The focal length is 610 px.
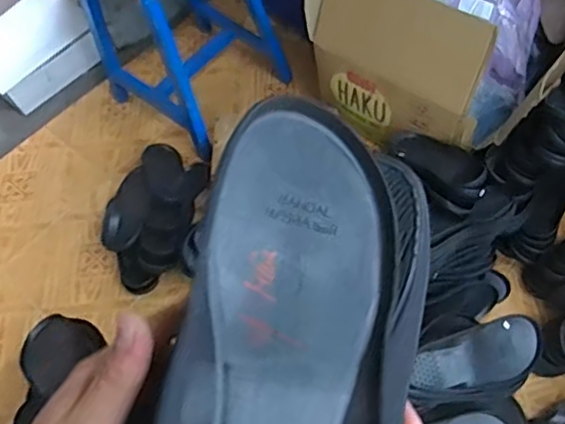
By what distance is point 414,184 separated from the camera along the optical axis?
35.1 cm

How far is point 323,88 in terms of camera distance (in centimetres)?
147.1

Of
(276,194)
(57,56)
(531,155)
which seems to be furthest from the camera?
(57,56)

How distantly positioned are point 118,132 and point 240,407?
142.6cm

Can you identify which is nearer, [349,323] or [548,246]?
[349,323]

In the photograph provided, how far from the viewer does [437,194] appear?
3.823 feet

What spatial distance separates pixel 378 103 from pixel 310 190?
3.462 feet

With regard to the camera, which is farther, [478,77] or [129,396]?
[478,77]

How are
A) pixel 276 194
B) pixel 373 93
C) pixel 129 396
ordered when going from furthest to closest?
pixel 373 93, pixel 276 194, pixel 129 396

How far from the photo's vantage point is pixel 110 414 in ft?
0.934

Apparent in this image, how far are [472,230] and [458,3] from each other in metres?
0.489

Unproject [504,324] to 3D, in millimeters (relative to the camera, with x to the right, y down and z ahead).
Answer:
(381, 194, 1011)

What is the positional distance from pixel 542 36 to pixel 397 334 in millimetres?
1207

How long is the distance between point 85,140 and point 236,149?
53.42 inches

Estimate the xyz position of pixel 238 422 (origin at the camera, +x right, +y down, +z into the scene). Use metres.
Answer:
(-0.018, 0.093, 0.286)

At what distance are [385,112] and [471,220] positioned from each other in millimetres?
362

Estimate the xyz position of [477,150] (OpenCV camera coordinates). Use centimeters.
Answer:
(41.8, -13.0, 124.7)

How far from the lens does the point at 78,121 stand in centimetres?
162.9

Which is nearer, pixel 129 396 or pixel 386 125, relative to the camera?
pixel 129 396

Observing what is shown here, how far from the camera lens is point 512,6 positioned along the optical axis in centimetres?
121.6

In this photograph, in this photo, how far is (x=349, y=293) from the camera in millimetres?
322

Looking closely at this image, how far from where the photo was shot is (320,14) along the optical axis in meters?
1.330

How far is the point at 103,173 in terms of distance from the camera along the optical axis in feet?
5.148
